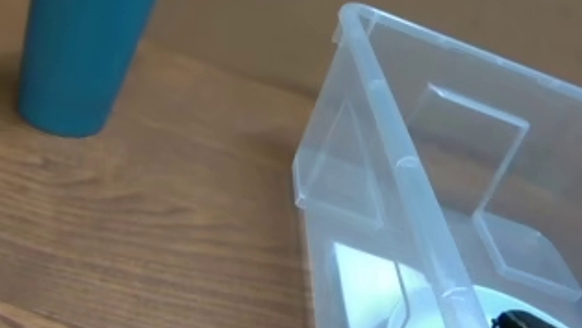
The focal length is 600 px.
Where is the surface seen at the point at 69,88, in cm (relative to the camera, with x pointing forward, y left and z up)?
(37.8, 14.6, 5.0)

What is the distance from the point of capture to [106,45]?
0.367 m

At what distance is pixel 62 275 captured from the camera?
30.5 cm

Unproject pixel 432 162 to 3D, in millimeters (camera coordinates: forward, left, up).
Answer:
(532, -117, 3)

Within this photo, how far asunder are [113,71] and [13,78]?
0.103 m

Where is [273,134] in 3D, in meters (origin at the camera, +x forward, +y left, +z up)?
(0.534, 0.017, 0.027)

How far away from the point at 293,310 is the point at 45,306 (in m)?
0.144

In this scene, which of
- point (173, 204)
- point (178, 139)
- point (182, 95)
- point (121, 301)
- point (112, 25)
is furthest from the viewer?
point (182, 95)

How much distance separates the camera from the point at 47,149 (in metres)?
0.383

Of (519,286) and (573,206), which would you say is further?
(573,206)

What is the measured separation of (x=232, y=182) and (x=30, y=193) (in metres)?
0.152

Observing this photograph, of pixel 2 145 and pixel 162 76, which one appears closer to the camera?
pixel 2 145

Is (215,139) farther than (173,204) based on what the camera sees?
Yes

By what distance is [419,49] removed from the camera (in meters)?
0.484

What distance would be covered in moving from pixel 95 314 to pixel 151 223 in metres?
0.084

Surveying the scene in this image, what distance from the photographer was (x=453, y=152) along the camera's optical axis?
529 millimetres

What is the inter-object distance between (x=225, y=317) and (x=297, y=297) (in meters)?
0.056

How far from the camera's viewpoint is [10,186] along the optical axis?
0.340 metres

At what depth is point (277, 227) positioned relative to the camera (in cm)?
42.4

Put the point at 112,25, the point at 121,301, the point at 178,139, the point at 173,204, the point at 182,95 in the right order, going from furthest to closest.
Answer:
the point at 182,95, the point at 178,139, the point at 173,204, the point at 112,25, the point at 121,301

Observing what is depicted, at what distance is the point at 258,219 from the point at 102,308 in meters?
0.145

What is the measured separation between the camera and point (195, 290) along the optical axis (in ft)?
1.124

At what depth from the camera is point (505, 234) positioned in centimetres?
54.7
